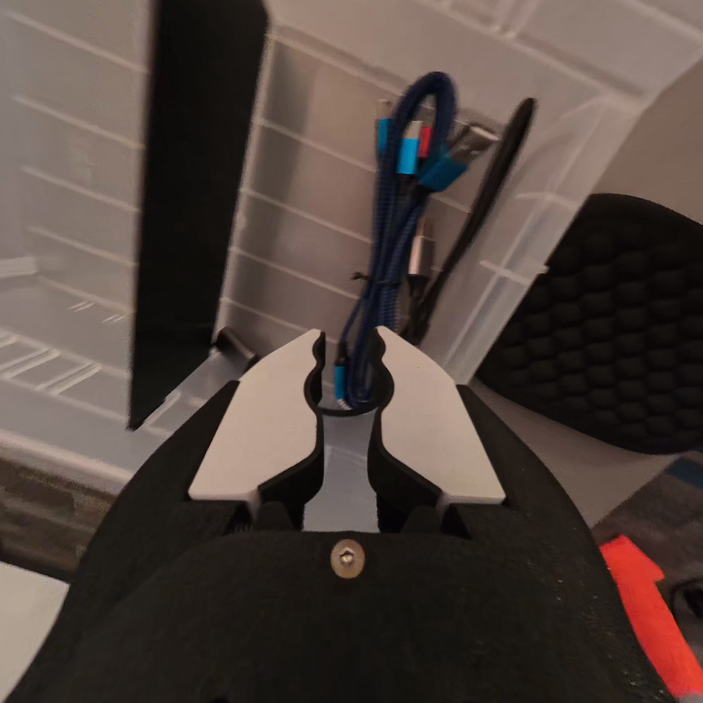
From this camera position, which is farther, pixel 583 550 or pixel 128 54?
pixel 128 54

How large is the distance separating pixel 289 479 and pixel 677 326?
221mm

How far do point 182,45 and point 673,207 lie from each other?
233 millimetres

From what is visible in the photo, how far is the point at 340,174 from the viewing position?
161 millimetres

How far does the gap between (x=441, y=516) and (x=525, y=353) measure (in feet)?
0.482

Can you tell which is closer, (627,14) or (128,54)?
(627,14)

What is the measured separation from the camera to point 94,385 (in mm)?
157

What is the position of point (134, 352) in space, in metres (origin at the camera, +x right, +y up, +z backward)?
(-0.091, 0.000, -0.124)

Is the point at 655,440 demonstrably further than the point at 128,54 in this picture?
Yes

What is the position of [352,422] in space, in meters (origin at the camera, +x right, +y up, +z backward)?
(0.001, -0.049, -0.204)

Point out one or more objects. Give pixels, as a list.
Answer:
- thin black cable (490, 197)

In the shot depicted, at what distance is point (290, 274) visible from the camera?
186 millimetres

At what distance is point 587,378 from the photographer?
0.181 m

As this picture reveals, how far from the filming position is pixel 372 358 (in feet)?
0.422

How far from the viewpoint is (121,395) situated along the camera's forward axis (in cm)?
15.7

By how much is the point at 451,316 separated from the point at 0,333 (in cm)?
24.8

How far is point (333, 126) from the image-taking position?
153 mm

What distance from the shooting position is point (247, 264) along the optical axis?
0.610 feet
